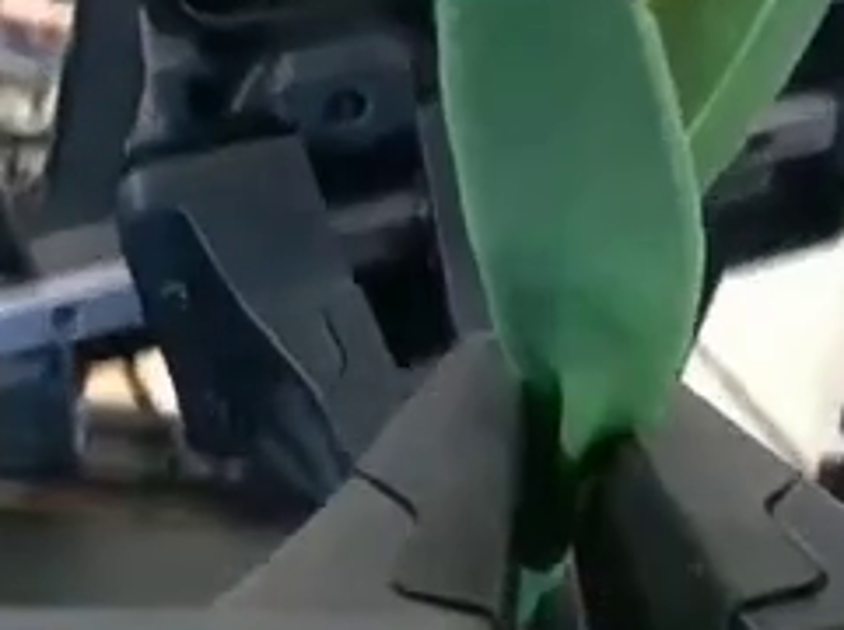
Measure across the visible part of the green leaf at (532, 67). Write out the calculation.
True size: about 1.6 cm
Edge pixels: (443, 90), (654, 38)
Size in pixels = sqrt((654 - 443)^2 + (90 - 38)^2) = 217 px
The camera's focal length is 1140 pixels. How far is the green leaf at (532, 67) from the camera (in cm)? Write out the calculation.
Distance from the camera = focal length * true size / size in pixels = 1140 * 1.6 / 217 = 8.4 cm
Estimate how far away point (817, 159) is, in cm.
20.5
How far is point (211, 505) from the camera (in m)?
0.669
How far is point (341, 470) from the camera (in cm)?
14.5
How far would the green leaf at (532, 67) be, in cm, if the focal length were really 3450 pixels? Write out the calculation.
Distance from the camera = focal length * true size / size in pixels = 3450 * 1.6 / 217 = 25.4 cm
